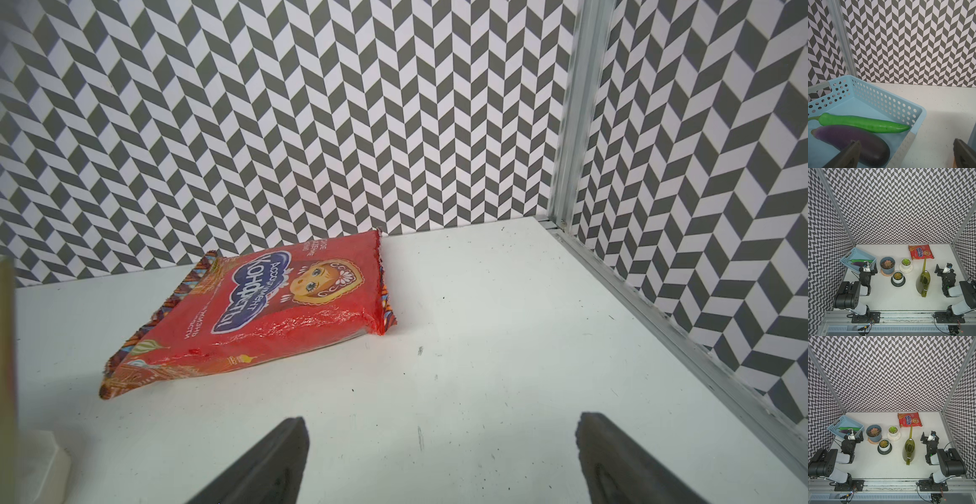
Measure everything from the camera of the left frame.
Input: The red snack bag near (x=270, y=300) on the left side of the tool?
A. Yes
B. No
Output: A.
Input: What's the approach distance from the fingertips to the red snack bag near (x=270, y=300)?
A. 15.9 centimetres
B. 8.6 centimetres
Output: A.
